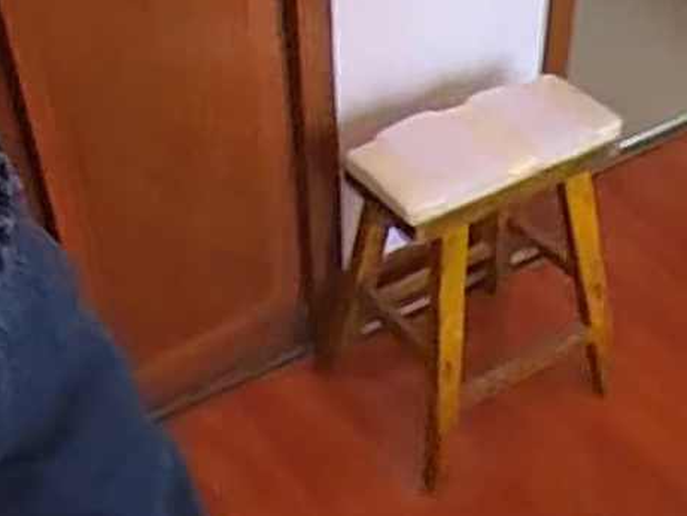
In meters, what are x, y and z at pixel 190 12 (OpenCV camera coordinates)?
(-0.199, -0.318, 1.428)

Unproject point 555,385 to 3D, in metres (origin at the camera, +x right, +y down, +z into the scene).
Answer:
(0.350, 0.211, 1.833)

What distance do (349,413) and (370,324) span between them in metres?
0.153

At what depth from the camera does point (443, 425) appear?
1768 mm

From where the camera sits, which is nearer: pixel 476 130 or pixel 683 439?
pixel 476 130

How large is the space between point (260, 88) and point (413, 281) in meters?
0.453

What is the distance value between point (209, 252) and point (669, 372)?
31.78 inches

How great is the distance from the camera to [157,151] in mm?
1470

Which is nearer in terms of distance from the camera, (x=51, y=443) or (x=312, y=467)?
(x=51, y=443)

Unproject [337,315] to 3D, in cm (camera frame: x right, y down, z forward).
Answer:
(-1.0, 9.6, 184.7)

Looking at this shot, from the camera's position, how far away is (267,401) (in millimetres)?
1830

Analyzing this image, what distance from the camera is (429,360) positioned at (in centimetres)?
166.4

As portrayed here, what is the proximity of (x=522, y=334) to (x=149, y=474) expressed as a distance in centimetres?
176.8

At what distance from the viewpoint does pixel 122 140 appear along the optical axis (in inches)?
56.47

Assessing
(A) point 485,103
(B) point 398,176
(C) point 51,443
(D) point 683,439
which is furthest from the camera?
(D) point 683,439

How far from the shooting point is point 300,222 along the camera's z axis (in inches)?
70.03

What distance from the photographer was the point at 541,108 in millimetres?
1589

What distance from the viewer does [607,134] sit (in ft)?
5.108

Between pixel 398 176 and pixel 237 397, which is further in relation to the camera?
pixel 237 397

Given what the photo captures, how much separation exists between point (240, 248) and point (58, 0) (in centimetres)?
52.8

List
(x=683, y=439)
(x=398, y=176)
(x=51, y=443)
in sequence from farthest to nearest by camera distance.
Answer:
(x=683, y=439), (x=398, y=176), (x=51, y=443)

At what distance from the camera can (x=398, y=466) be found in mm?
1765

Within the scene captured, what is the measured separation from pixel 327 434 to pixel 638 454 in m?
0.498
